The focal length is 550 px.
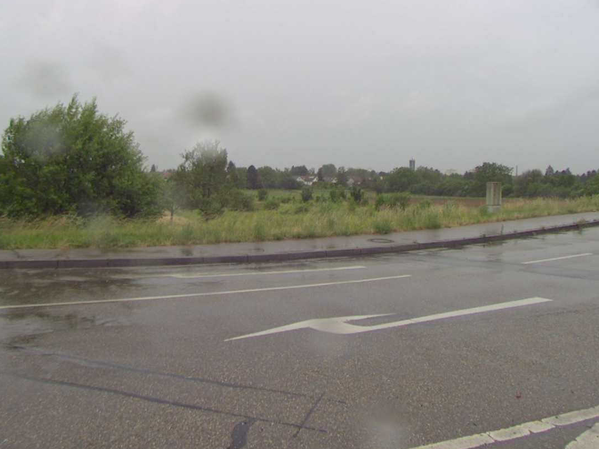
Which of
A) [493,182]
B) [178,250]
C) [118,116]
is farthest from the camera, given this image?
[493,182]

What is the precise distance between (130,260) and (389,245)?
6431 millimetres

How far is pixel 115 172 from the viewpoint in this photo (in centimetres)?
2165

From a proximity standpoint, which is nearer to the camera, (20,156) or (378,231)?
(378,231)

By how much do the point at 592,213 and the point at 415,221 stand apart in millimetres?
10869

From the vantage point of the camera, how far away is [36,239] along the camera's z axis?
521 inches

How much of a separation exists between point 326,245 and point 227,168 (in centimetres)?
3842

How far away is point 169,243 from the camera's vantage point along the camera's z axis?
1360 cm

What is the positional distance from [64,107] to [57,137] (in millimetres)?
2447

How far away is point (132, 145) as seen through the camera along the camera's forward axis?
22712mm

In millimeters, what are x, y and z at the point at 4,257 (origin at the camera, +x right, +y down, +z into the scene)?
(-6084, 665, 10837)

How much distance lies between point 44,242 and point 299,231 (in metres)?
6.63

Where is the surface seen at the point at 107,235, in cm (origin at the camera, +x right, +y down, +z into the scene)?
(-483, 28, 1344)

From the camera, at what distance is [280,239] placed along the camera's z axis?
14.6 metres

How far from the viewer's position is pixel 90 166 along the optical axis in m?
20.7

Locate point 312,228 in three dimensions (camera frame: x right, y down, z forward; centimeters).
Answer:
(32, 10, 1552)

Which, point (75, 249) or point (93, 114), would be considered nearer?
point (75, 249)

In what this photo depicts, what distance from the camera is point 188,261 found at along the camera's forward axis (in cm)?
1167

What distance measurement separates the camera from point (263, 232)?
14811 millimetres

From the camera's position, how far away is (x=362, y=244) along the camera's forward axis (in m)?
14.1

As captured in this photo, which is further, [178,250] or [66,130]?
[66,130]

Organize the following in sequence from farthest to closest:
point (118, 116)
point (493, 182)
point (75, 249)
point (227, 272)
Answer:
point (493, 182) > point (118, 116) > point (75, 249) > point (227, 272)

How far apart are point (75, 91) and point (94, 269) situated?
47.5 ft
